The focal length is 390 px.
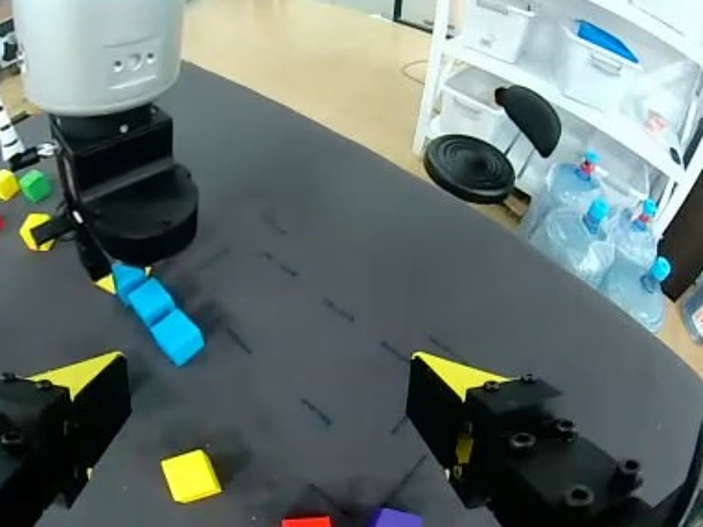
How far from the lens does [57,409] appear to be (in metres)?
0.058

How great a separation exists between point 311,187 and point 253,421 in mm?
273

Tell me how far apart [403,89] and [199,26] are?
191.8 cm

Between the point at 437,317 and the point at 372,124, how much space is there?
5.593 feet

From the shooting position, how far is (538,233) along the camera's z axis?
3.702 ft

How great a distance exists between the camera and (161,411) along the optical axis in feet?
0.876

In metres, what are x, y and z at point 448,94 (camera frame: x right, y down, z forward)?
(0.423, -0.679, 1.476)

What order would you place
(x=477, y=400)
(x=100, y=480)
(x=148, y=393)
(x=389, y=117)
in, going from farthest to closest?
(x=389, y=117) > (x=148, y=393) > (x=100, y=480) > (x=477, y=400)

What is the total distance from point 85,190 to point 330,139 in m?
0.372

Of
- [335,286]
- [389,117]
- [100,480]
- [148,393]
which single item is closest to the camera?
[100,480]

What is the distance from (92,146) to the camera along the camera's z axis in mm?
172

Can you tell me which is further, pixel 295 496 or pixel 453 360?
pixel 453 360

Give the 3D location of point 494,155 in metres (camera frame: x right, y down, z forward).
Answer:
(0.484, -0.341, 1.200)

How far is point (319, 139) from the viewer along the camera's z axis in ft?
1.671

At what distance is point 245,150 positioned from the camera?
48.0 cm

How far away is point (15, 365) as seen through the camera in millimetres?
254

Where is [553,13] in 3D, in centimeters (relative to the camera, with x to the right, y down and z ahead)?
(92.6, -100.7, 125.2)

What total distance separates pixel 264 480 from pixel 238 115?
0.486 meters

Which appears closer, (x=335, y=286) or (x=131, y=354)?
(x=131, y=354)

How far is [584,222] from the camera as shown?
0.992 meters

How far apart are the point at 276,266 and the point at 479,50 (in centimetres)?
133.4

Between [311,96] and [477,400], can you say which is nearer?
[477,400]

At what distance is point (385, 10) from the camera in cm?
302.7
